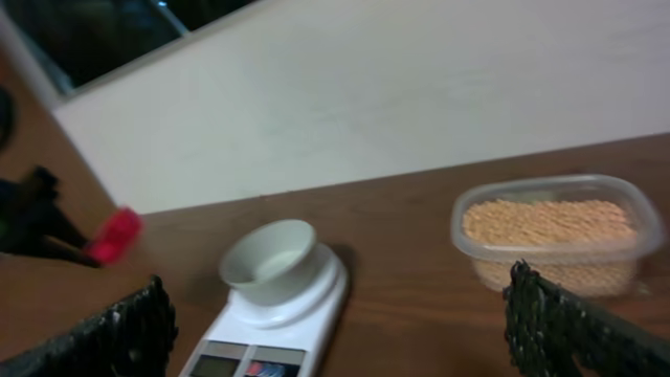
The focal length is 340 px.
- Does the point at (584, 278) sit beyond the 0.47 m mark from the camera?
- No
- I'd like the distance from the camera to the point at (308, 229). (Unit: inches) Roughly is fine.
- 16 in or so.
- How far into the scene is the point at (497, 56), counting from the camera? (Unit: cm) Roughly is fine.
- Roughly 50 cm.
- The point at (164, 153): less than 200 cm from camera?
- Yes
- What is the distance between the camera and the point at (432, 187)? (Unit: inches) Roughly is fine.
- It's 22 in away.
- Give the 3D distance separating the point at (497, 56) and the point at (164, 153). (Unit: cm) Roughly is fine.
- Around 74 cm, point to point.
